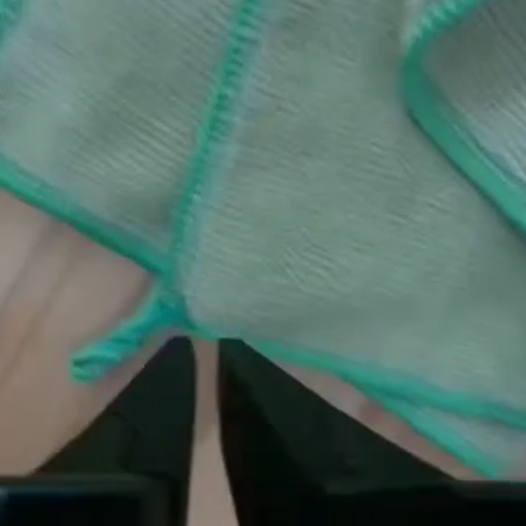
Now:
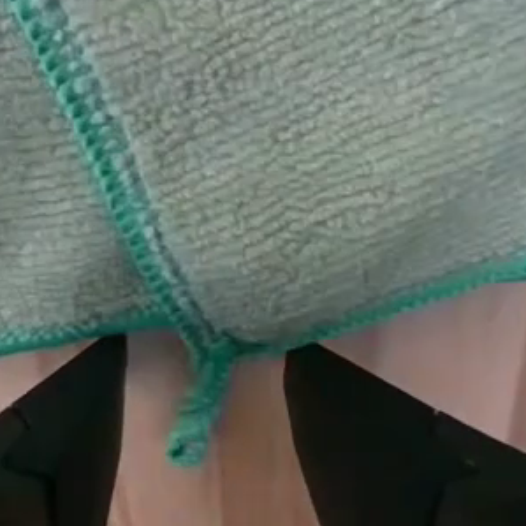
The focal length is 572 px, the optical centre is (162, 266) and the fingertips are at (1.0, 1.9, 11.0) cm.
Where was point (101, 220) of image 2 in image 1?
[176, 175]
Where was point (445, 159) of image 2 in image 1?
[373, 281]
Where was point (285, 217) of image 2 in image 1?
[277, 249]
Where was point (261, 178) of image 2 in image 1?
[280, 219]
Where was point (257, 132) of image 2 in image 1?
[297, 193]
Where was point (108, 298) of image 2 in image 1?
[137, 222]
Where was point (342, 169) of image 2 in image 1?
[323, 247]
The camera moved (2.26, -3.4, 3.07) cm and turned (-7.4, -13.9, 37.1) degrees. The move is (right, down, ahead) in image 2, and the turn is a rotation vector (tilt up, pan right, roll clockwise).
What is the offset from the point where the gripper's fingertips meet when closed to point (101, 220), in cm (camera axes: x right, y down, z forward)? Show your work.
Same point in image 1: (176, 175)
Lens distortion: small
Corrected for the turn = (176, 175) rotated by (7.4, 13.9, -37.1) degrees = (225, 65)
Shift in y = 65 - 220 = -155 px
Pixels from centre = 65 - 266 = -201 px
Depth = (focal length * move down - pixels from centre * move ahead) / shift = (572 * (-3.4) - (-201) * 3.07) / (-155) = (-1944.8 - (-617.07)) / (-155) = -1327.73 / (-155) = 8.6 cm
Right of the camera = (x - centre x) * depth / focal length = (101 - 162) * 8.6 / 572 = -0.9 cm
Down from the camera = (y - centre y) * depth / focal length = (220 - 266) * 8.6 / 572 = -0.7 cm
From the fingertips = (right, down, depth) - fingertips = (-0.9, -0.7, 8.6) - (1.0, 1.9, 11.0) = (-1.9, -2.6, -2.4) cm
Would the fingertips close on that exact spot? no
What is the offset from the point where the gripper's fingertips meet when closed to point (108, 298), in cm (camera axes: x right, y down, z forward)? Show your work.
Same point in image 1: (137, 222)
Lens distortion: small
Corrected for the turn = (137, 222) rotated by (7.4, 13.9, -37.1) degrees = (222, 131)
Shift in y = 131 - 298 = -167 px
Pixels from centre = 131 - 266 = -135 px
Depth = (focal length * move down - pixels from centre * move ahead) / shift = (572 * (-3.4) - (-135) * 3.07) / (-167) = (-1944.8 - (-414.45)) / (-167) = -1530.35 / (-167) = 9.2 cm
Right of the camera = (x - centre x) * depth / focal length = (108 - 162) * 9.2 / 572 = -0.9 cm
Down from the camera = (y - centre y) * depth / focal length = (298 - 266) * 9.2 / 572 = 0.5 cm
From the fingertips = (right, down, depth) - fingertips = (-0.9, 0.5, 9.2) - (1.0, 1.9, 11.0) = (-1.9, -1.4, -1.8) cm
Would the fingertips close on that exact spot? no
